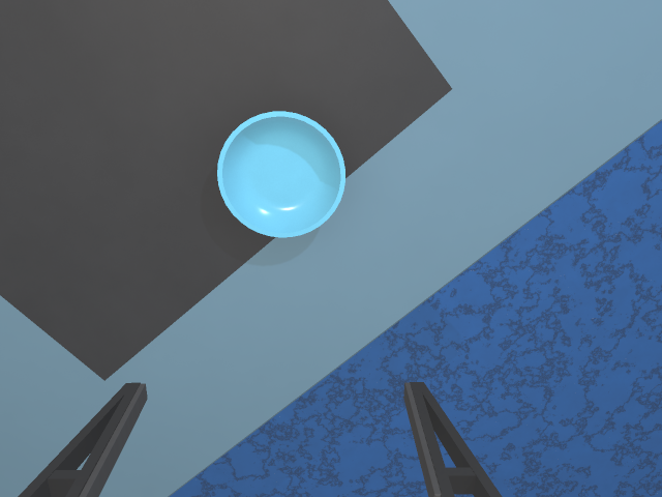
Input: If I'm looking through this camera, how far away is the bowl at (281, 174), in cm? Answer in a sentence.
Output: The camera sees the bowl at (281, 174) at a depth of 32.4 centimeters.
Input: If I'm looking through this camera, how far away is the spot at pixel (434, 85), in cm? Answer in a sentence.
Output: The camera sees the spot at pixel (434, 85) at a depth of 31.2 centimeters.
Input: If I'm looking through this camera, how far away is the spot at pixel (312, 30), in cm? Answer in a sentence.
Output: The camera sees the spot at pixel (312, 30) at a depth of 29.9 centimeters.
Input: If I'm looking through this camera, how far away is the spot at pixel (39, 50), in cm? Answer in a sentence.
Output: The camera sees the spot at pixel (39, 50) at a depth of 29.8 centimeters.
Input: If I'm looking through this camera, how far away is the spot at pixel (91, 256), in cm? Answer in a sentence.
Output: The camera sees the spot at pixel (91, 256) at a depth of 34.3 centimeters.
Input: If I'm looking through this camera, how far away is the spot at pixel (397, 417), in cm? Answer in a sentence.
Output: The camera sees the spot at pixel (397, 417) at a depth of 150.2 centimeters.
